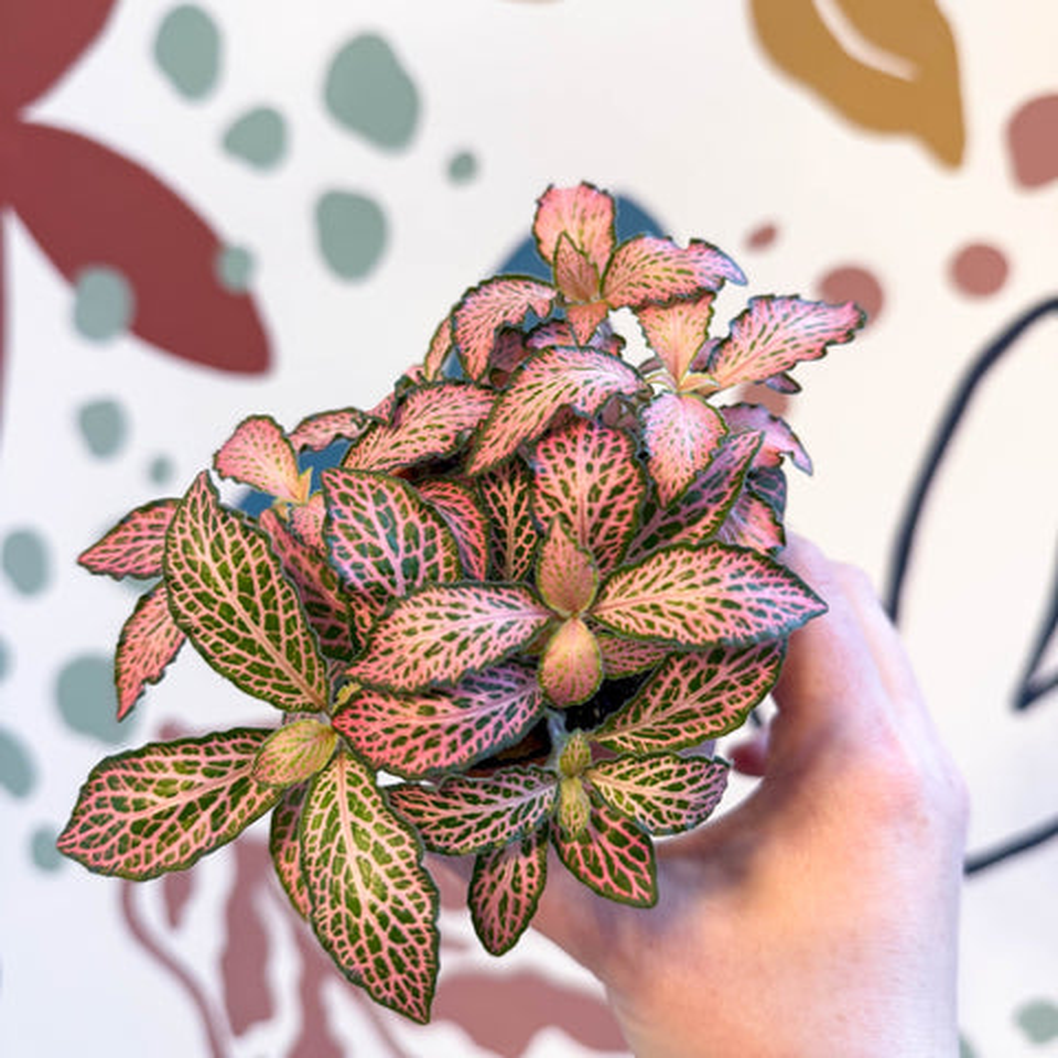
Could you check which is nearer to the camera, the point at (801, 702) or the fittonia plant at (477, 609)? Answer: the fittonia plant at (477, 609)
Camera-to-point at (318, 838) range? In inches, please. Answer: about 10 inches
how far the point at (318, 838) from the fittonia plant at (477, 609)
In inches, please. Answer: about 2 inches
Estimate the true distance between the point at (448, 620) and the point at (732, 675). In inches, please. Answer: about 2 inches
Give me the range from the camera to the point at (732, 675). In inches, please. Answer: about 11 inches
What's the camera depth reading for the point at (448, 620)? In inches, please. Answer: about 10 inches
